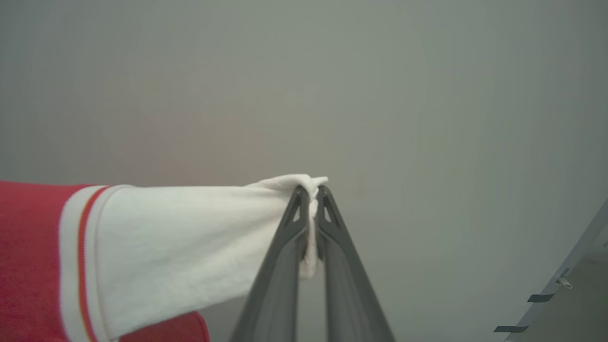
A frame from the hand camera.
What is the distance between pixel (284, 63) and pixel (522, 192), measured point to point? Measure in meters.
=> Straight line: 0.362 m.
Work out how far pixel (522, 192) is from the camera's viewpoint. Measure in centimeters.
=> The depth is 31.3 cm.
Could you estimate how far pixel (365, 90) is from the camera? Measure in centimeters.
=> The camera is 26.7 cm from pixel (365, 90).
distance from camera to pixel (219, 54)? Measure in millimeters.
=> Roughly 254 mm from the viewpoint.
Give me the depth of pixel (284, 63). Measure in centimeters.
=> 25.7 cm from the camera.
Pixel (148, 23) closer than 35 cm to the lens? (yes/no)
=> Yes.
